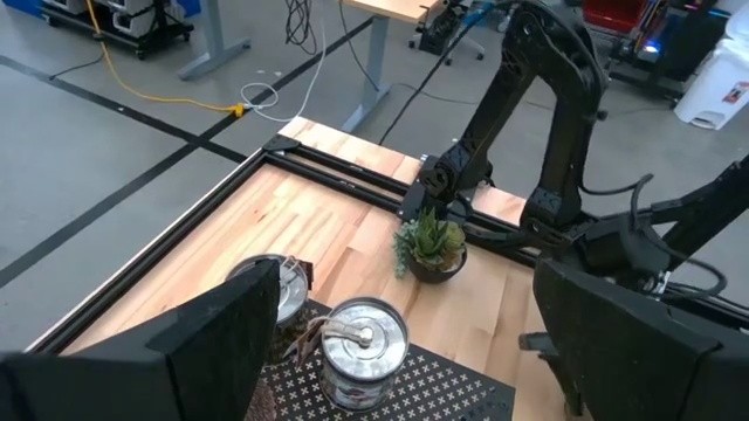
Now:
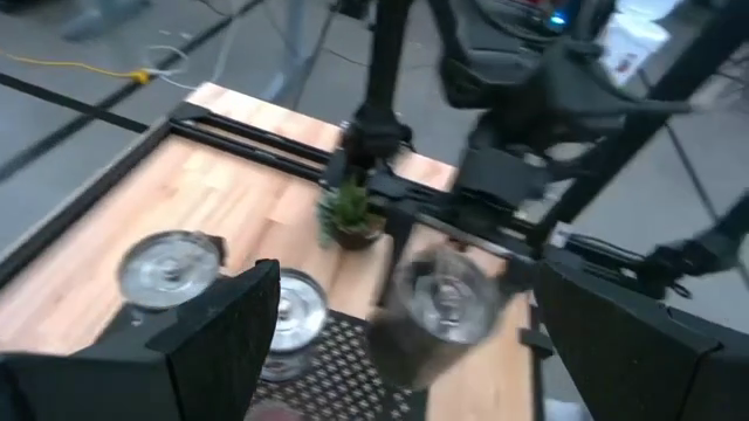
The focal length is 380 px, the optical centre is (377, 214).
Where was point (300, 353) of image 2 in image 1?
[379, 384]
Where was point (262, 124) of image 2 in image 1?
[346, 156]
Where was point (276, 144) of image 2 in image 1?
[358, 175]
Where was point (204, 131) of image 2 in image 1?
[294, 161]
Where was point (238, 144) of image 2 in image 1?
[323, 174]
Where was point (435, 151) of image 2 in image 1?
[511, 185]
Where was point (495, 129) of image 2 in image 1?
moved
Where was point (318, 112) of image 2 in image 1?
[394, 144]
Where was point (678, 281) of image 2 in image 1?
out of view
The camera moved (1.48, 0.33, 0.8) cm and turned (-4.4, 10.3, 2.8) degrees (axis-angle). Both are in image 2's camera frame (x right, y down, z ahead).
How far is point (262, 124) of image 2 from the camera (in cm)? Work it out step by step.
Same point in image 1: (346, 156)
Lens distortion: small
Corrected for the turn = (346, 156) rotated by (4.4, -10.3, -2.8) degrees = (271, 127)
Parallax in x = 271 − 262 = 9 px, too small to triangulate
Depth by eye ≈ 79.6 cm
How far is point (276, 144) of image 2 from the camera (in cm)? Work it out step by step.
Same point in image 1: (358, 175)
Lens distortion: small
Corrected for the turn = (358, 175) rotated by (4.4, -10.3, -2.8) degrees = (285, 146)
Parallax in x = 285 − 276 = 9 px, too small to triangulate
Depth by eye ≈ 75.8 cm
